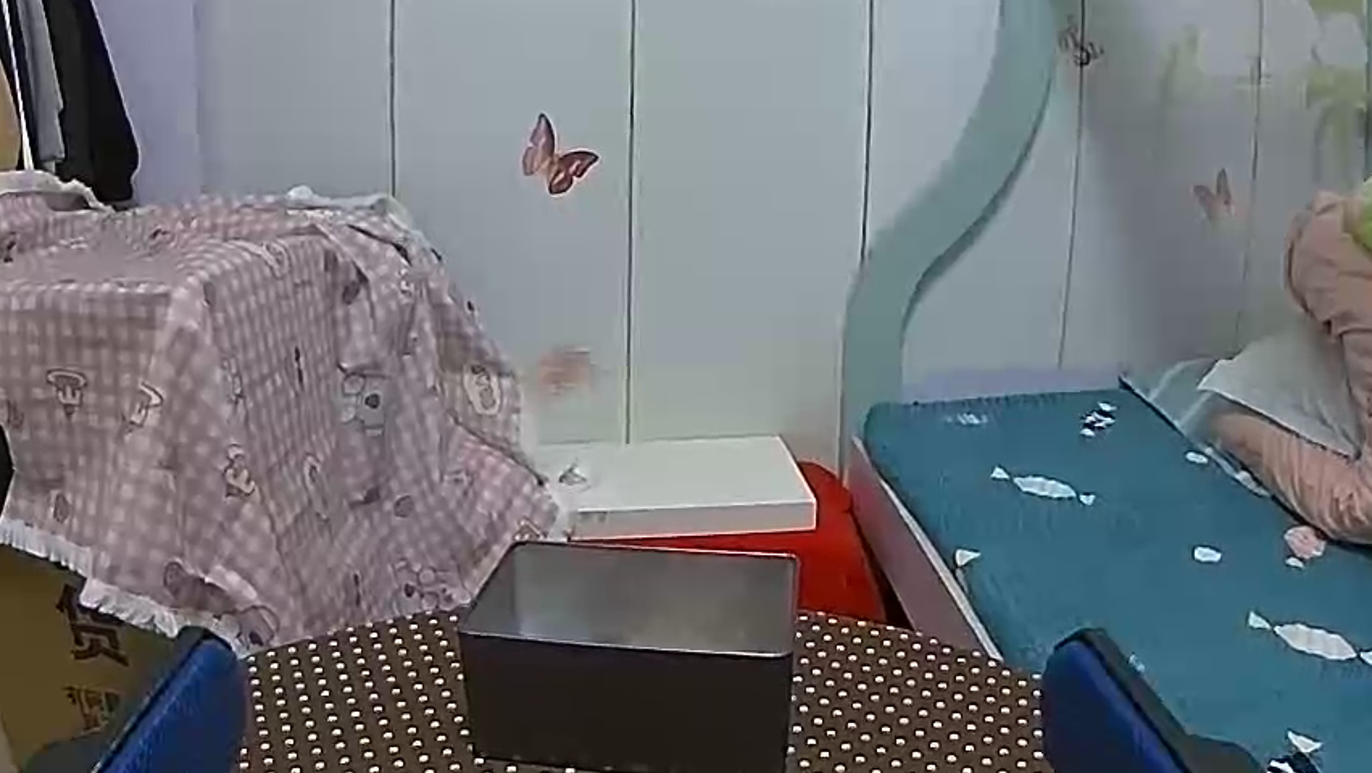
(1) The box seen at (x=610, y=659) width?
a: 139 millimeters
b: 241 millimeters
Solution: a
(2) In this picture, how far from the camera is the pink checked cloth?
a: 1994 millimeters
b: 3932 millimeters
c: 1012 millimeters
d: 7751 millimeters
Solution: c
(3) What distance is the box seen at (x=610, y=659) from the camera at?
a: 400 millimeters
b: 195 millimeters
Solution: a
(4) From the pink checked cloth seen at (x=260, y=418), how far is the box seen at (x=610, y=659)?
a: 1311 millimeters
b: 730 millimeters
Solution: b
